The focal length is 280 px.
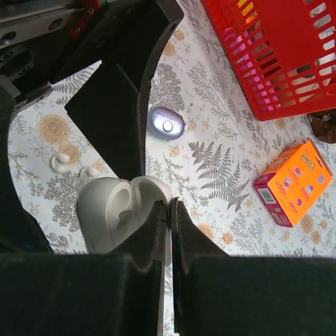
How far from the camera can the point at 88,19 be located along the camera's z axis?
3.98 inches

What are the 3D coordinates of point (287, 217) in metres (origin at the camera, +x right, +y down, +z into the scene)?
(0.221, 0.093, 0.503)

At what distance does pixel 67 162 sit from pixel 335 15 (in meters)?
0.385

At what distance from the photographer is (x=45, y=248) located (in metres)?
0.121

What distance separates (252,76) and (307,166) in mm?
207

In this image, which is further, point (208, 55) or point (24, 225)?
point (208, 55)

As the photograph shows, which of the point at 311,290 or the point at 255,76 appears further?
the point at 255,76

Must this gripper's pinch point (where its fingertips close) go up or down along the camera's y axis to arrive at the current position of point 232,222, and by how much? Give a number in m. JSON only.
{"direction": "down", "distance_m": 0.078}

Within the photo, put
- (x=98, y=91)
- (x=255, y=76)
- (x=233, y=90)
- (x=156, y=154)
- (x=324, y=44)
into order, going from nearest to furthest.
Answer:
(x=98, y=91) < (x=324, y=44) < (x=156, y=154) < (x=255, y=76) < (x=233, y=90)

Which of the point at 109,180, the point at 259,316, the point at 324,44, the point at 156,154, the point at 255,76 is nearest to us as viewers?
the point at 259,316

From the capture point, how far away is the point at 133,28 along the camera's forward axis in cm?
13.5

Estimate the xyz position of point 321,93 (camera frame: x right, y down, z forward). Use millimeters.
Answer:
(227, -109, 400)

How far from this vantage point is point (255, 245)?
516mm

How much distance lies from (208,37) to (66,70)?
0.458 metres

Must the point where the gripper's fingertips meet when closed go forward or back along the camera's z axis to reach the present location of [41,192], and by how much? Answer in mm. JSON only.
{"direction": "forward", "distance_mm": 224}

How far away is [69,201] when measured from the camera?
0.387 metres

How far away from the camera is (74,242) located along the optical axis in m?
0.383

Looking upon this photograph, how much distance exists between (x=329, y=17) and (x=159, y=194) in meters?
0.356

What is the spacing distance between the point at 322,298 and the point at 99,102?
161mm

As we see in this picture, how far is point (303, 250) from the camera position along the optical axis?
22.34 inches

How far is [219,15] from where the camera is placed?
49.9cm

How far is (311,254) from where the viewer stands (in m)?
0.577

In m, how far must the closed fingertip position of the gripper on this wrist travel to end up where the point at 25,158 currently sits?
0.294

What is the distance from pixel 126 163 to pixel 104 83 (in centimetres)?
5.4

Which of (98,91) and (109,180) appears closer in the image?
(109,180)

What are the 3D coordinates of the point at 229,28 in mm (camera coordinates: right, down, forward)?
(111, -251, 495)

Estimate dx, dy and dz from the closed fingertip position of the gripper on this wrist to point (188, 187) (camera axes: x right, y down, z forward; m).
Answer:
(0.034, 0.012, 0.319)
